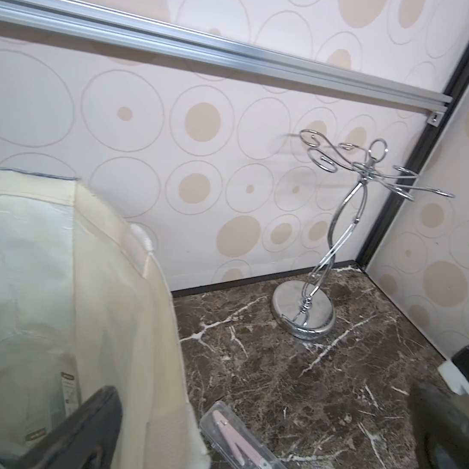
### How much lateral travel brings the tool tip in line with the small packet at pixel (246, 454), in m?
Roughly 0.024 meters to the left for the small packet at pixel (246, 454).

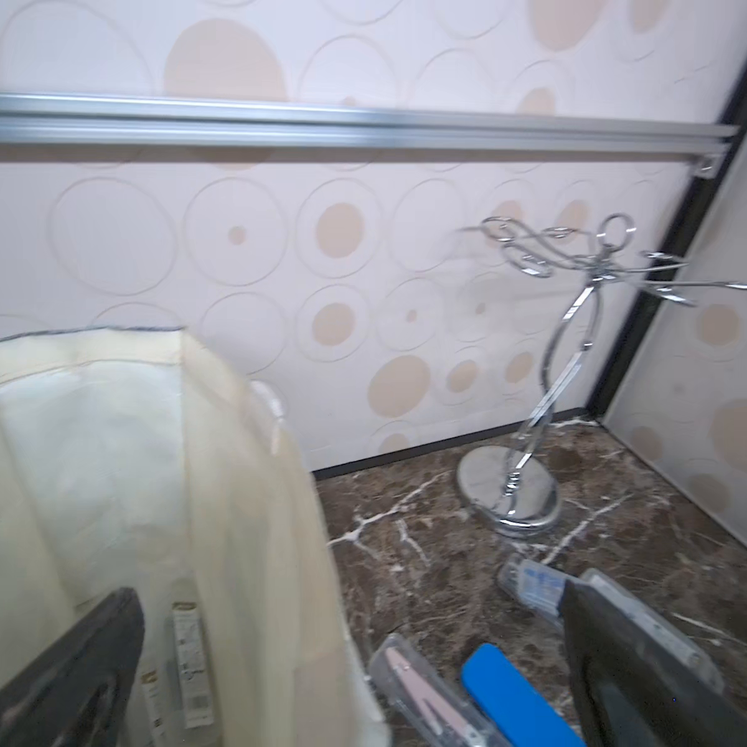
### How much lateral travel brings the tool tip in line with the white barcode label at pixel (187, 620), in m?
Roughly 0.160 meters to the left for the white barcode label at pixel (187, 620).

